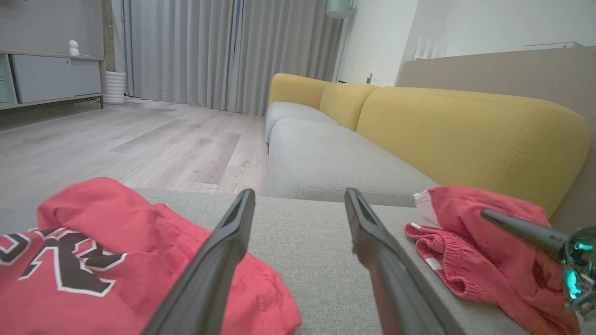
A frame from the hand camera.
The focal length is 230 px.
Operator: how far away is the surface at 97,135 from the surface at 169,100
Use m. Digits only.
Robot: 1.92
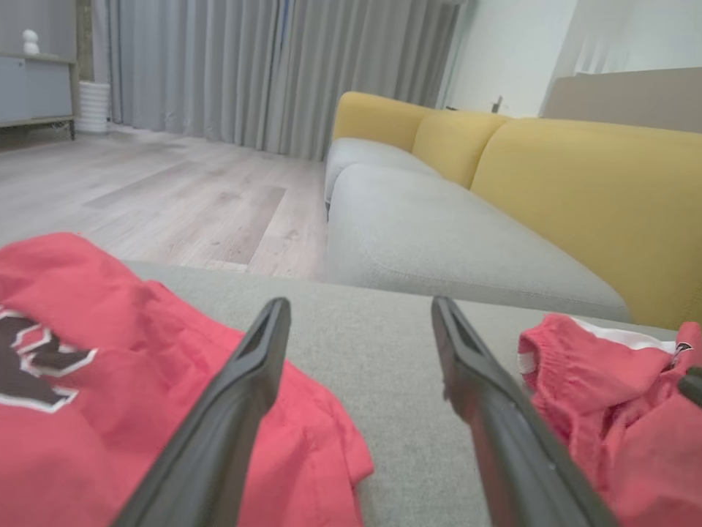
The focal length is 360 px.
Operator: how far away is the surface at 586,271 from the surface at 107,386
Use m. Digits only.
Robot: 0.87
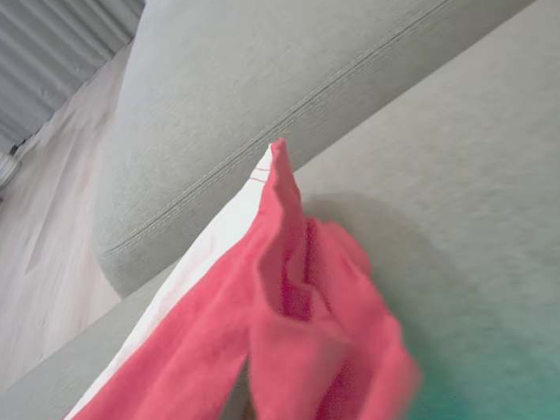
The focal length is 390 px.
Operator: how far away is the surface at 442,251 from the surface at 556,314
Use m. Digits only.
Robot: 0.04
